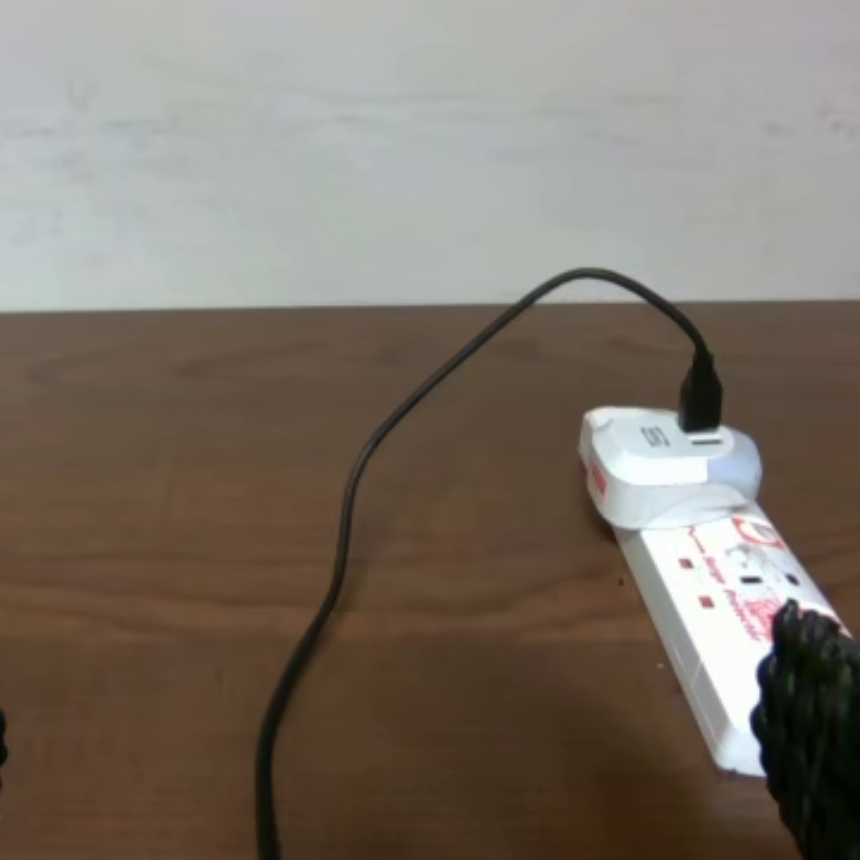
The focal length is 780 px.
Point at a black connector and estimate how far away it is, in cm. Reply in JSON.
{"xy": [698, 414], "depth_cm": 33.7}
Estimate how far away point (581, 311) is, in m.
0.598
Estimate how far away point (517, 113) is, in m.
0.542
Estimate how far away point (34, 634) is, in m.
0.326
